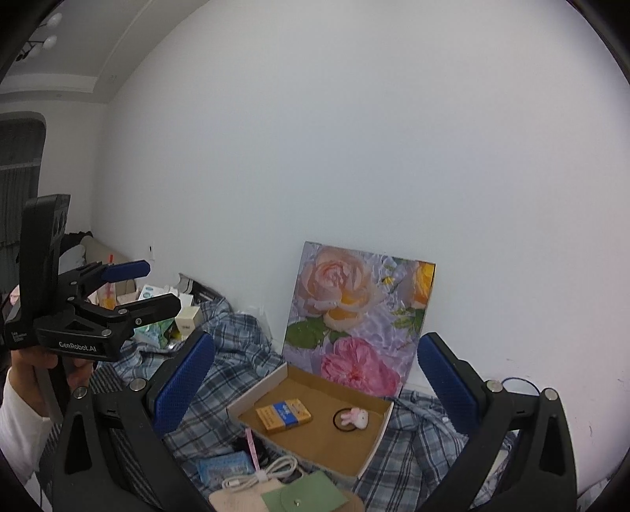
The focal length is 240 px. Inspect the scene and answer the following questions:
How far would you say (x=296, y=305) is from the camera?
569mm

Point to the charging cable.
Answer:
(262, 475)

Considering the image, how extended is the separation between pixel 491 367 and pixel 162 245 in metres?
1.244

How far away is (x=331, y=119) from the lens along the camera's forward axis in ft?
1.711

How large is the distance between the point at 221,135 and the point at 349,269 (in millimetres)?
623

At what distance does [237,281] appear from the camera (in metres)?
0.711

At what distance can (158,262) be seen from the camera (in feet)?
3.160

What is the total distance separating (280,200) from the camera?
612mm

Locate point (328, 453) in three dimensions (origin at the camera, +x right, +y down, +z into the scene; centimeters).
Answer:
(2.3, 30.7, 30.3)

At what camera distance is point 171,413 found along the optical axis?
0.201 ft

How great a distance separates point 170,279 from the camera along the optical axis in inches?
36.10

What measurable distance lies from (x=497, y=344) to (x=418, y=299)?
0.748ft

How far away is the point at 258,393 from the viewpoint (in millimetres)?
410

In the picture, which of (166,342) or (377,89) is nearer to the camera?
(377,89)

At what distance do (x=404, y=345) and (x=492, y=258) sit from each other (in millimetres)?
253

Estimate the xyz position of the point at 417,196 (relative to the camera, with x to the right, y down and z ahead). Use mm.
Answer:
(213, -137, 454)

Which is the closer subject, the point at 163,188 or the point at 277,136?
the point at 277,136

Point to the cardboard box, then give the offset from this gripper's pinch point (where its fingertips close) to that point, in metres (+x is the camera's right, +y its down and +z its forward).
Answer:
(252, 402), offset (-0.118, 0.226, 0.262)

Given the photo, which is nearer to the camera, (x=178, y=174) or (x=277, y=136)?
(x=277, y=136)
